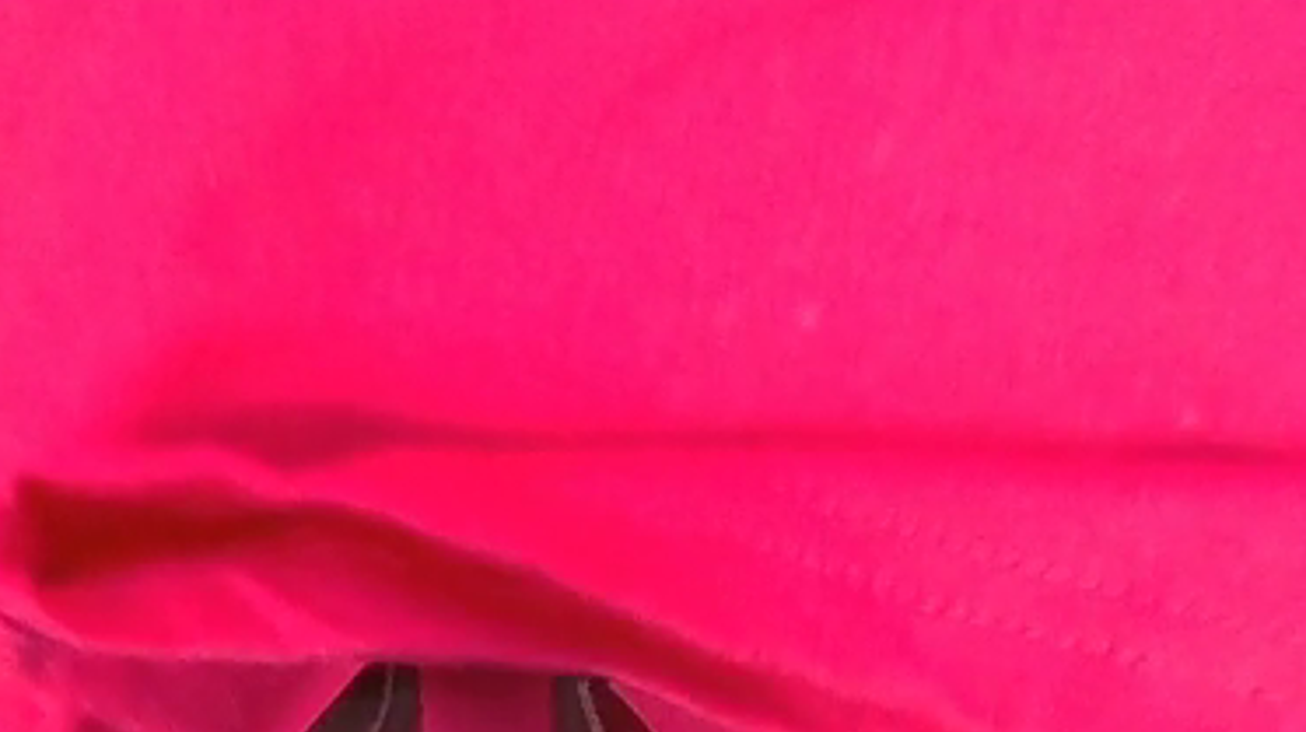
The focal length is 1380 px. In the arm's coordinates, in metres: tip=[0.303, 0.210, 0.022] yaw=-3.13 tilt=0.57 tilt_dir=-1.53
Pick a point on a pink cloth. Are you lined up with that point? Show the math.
Pink cloth: pixel (866, 208)
Spot straight below the gripper: (481, 682)
Offset right in the image ≈ 0.039 m
Offset up in the image ≈ 0.052 m
Image right, in the arm's axes = (cos(yaw), sin(yaw)) = (cos(-3.13), sin(-3.13)) = (-1.000, -0.012)
Image up, in the arm's axes = (-sin(yaw), cos(yaw)) = (0.012, -1.000)
Move = offset right · image right + offset up · image up = 0.039 · (-1.000, -0.012) + 0.052 · (0.012, -1.000) = (-0.038, -0.052) m
New position = tip + move = (0.303, 0.210) + (-0.038, -0.052) = (0.265, 0.158) m
Length of the move = √((-0.038)² + (-0.052)²) = 0.064 m
Lined up (within 0.02 m)? 0.064 ≥ 0.02, so no
